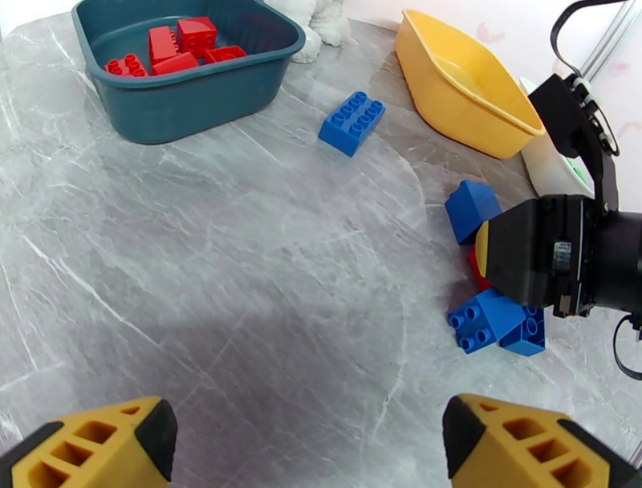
[request] If you covered the half of the photo that does show the red lego at (195, 33), which half would stay visible, right or left?
[reply] Right
[request] To move the red lego at (195, 33) off the picture by the shortest route, should it be slid left or right?
[reply] Left
[request] Reading the image from its top edge downward, does the red lego at (195, 33) come after the studded blue brick at (346, 128)?
[reply] No
